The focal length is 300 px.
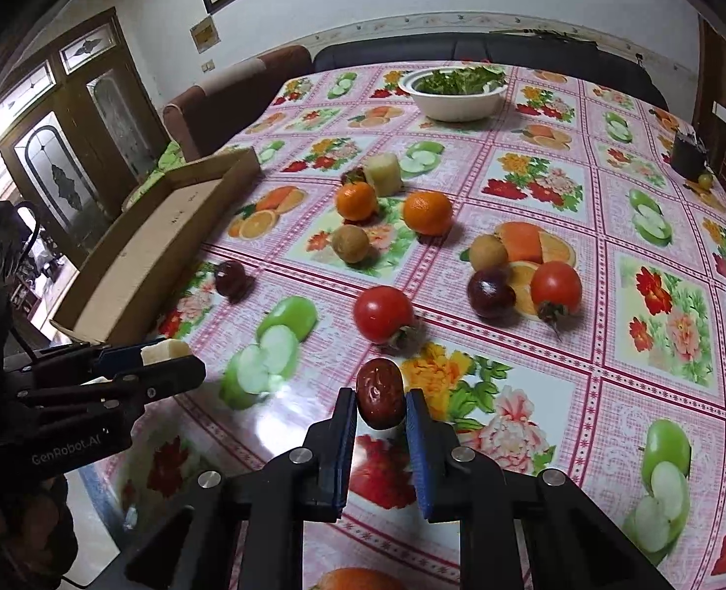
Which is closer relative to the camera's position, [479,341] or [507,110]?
[479,341]

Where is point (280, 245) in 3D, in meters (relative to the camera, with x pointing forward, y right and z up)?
(0.255, -0.071, 0.043)

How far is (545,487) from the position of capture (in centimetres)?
5.4

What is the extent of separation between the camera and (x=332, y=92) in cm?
49.9

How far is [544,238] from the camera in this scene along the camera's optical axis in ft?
0.642

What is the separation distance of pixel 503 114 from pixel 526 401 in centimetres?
40.8

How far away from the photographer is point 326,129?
1.370 ft

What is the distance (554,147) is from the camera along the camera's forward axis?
0.277 m

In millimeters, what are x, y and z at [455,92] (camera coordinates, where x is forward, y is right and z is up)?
(327, 118, 274)

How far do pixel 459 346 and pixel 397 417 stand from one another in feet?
0.214

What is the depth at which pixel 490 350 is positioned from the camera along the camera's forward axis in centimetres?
15.3

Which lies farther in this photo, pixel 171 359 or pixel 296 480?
pixel 171 359

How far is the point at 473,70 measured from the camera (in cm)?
29.7

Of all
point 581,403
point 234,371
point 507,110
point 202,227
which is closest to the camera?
point 581,403

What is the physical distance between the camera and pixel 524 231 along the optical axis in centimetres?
20.4

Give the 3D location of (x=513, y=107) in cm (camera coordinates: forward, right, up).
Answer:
(35.6, 22.2, 29.1)

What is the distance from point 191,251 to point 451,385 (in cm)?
27.1

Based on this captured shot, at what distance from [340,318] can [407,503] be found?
0.115 metres

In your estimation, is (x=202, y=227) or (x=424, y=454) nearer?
(x=424, y=454)

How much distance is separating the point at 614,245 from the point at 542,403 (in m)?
0.152

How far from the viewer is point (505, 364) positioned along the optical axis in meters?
0.145

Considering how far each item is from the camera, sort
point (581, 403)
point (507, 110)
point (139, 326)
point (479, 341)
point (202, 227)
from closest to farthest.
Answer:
1. point (581, 403)
2. point (479, 341)
3. point (139, 326)
4. point (202, 227)
5. point (507, 110)

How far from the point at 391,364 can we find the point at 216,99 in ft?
5.227
